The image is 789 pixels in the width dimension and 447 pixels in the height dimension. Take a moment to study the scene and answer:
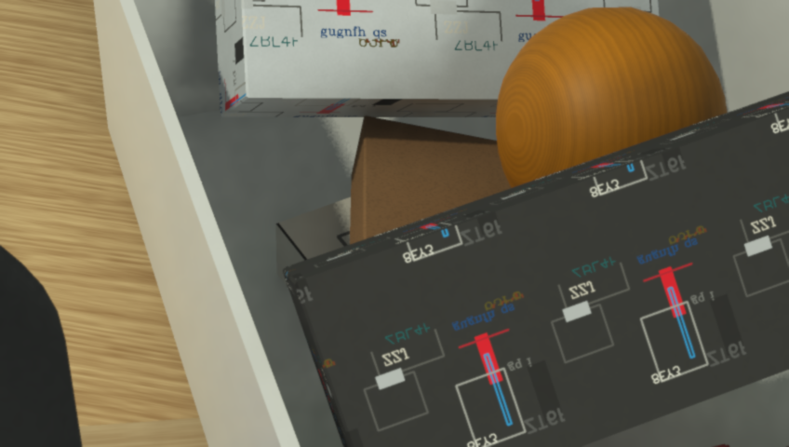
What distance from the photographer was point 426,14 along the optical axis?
0.580 m

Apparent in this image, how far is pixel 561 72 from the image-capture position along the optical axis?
1.633 ft

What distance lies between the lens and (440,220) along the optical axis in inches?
17.43

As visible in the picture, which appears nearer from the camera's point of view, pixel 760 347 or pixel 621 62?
pixel 760 347

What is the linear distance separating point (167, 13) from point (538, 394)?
1.021ft

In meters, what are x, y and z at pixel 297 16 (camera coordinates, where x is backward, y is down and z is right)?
(-0.562, -0.077, -0.036)

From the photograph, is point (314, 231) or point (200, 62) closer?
point (314, 231)

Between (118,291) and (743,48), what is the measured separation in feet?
0.917

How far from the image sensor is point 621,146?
0.489m

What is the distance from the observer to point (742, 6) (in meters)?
0.629

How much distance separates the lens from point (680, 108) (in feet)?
1.616

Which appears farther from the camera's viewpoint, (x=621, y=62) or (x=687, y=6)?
(x=687, y=6)

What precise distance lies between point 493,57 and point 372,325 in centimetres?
21.0

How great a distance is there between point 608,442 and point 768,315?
149 millimetres

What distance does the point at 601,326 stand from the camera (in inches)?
16.25

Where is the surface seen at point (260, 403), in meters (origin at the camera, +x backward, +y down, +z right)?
(-0.418, 0.050, -0.037)

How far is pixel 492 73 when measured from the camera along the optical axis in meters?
0.587

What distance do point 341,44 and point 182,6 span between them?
0.116 m

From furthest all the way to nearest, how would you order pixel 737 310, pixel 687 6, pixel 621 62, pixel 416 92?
pixel 687 6, pixel 416 92, pixel 621 62, pixel 737 310

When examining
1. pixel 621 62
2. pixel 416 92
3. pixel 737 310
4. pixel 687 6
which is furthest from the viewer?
pixel 687 6

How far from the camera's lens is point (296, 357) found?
582 millimetres

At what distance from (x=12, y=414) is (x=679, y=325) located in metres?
0.220

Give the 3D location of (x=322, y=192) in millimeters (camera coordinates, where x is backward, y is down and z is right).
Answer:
(-656, -14, -31)
